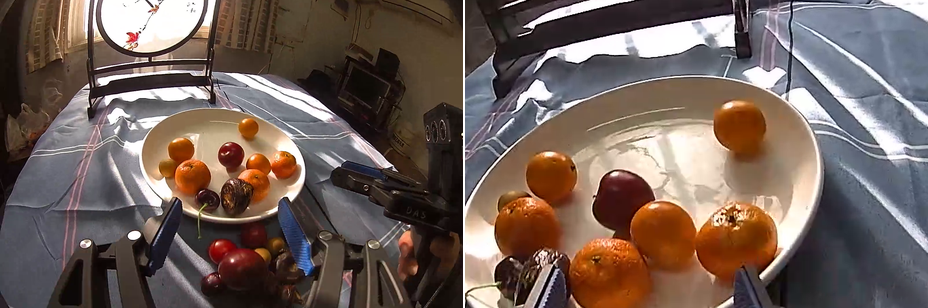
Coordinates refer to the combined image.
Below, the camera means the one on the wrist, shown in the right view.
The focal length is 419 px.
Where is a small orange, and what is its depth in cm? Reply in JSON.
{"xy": [739, 127], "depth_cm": 29.1}
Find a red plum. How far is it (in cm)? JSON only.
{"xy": [623, 196], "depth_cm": 25.8}
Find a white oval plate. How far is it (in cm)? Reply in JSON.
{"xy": [805, 182], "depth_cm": 23.6}
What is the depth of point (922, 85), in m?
0.319
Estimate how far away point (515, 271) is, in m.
0.239
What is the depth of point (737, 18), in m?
0.451
